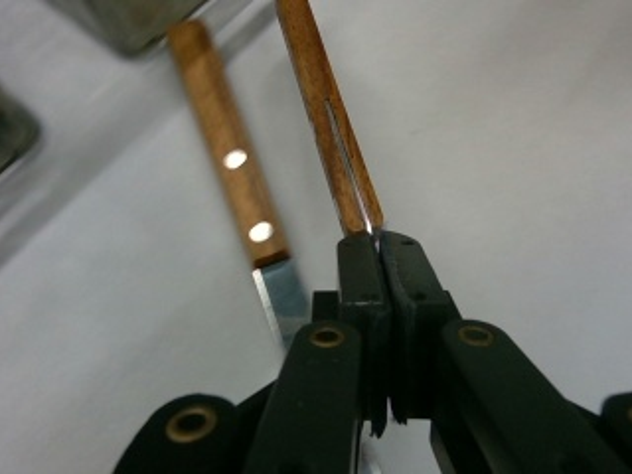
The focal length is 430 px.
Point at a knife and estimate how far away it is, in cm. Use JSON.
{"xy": [230, 166], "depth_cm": 14.1}
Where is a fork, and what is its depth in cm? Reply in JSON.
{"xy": [324, 119], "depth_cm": 10.7}
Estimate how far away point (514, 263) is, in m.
0.151
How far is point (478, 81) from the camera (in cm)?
17.3
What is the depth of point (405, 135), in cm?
16.2
